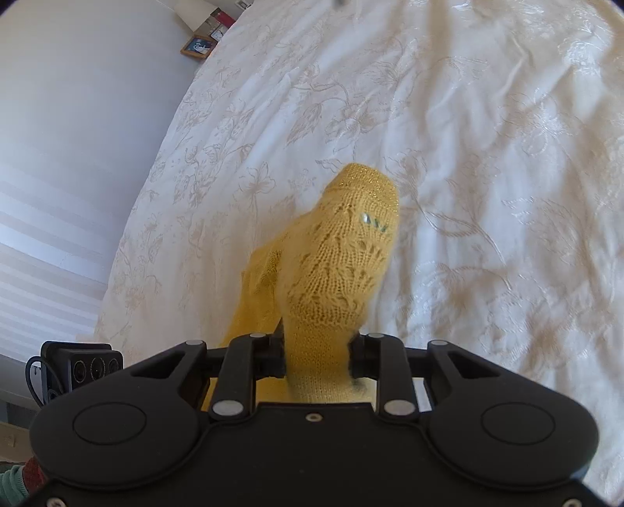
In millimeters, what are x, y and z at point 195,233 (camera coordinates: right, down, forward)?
(-193, -39, 434)

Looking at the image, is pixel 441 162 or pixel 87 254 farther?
pixel 87 254

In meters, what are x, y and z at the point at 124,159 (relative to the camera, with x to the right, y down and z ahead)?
(-0.954, -0.489, 1.160)

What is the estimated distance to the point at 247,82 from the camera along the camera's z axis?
508mm

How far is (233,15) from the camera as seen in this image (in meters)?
1.176

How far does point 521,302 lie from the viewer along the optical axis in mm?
145

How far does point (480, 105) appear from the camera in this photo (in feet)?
0.648

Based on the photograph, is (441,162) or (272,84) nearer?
(441,162)

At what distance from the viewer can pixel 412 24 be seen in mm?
280

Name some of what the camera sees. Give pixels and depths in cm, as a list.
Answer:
- white bed cover (487,136): 19.1 cm

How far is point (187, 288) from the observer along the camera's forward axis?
15.40 inches

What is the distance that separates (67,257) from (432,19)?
149.7cm

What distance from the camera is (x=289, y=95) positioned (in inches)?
15.08

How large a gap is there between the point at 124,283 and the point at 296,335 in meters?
0.603

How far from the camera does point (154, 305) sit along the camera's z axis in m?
0.453

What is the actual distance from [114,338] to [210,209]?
1.234ft

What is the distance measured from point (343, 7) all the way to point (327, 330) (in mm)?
584

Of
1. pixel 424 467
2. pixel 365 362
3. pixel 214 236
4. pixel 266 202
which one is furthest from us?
pixel 214 236
